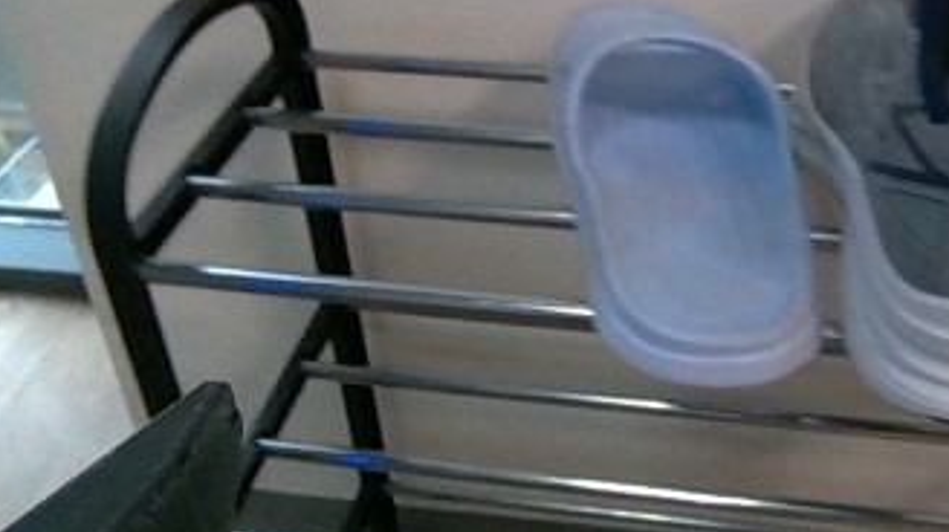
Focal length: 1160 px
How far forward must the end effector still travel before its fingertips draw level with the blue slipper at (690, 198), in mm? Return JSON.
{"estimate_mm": 298}
